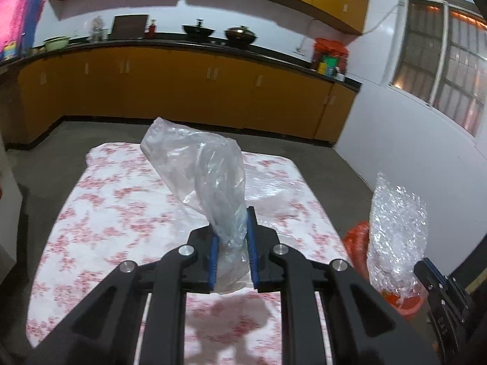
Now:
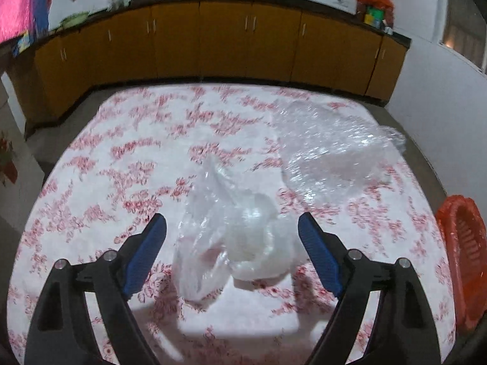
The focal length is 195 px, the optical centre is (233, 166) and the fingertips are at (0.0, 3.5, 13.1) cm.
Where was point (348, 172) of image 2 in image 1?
[261, 210]
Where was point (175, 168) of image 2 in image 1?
[159, 207]
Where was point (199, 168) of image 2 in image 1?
[174, 208]
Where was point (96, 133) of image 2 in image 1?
[99, 177]
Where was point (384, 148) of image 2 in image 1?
[297, 192]
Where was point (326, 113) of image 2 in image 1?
[250, 174]
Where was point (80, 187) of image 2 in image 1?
[95, 215]
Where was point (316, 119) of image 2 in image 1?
[244, 178]
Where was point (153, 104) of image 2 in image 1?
[137, 159]
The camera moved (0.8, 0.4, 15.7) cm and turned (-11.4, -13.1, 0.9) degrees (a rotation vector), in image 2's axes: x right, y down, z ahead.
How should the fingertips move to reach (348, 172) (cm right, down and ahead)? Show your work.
Same point in image 1: (261, 210)
Lens distortion: too large to triangulate
Estimated depth ≈ 19.2 cm
Right of the camera ≈ 13.0 cm
Down from the camera ≈ 0.6 cm
Offset = (right, down, depth) - fingertips = (13.0, 0.6, 19.2) - (0.0, 3.5, 13.1) = (13.0, -2.9, 6.1) cm
Between the fingers? no
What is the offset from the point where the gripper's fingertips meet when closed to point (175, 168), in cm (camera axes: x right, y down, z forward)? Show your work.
Same point in image 1: (159, 207)
Lens distortion: too large to triangulate
Estimated depth ≈ 20.4 cm
Right of the camera = (x - centre x) × depth / focal length = (175 - 233) × 20.4 / 195 = -6.1 cm
Down from the camera = (y - centre y) × depth / focal length = (168 - 166) × 20.4 / 195 = 0.2 cm
Offset = (right, down, depth) - fingertips = (-6.1, 0.2, 20.4) - (0.0, 3.5, 13.1) = (-6.1, -3.3, 7.3) cm
Between the fingers? no
